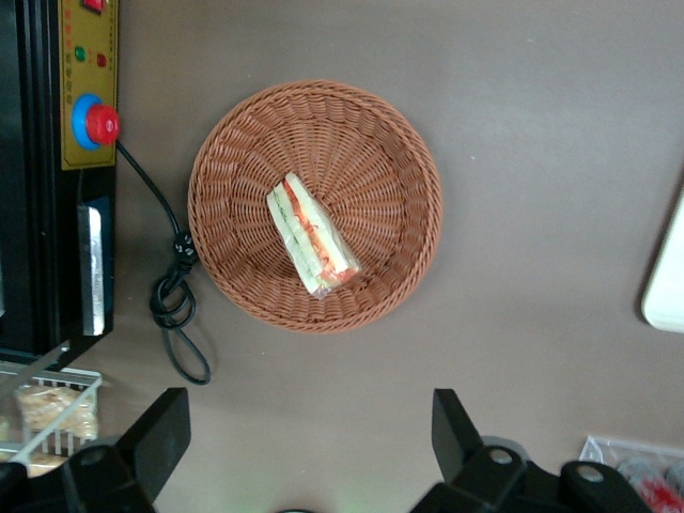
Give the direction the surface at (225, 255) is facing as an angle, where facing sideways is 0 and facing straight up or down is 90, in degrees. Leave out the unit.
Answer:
31
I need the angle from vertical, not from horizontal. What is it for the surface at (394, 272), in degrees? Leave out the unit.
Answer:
28
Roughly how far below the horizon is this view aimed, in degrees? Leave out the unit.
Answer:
74
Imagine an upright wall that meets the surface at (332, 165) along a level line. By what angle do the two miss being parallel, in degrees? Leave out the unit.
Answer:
84
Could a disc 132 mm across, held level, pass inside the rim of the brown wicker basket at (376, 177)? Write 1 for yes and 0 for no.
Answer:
1
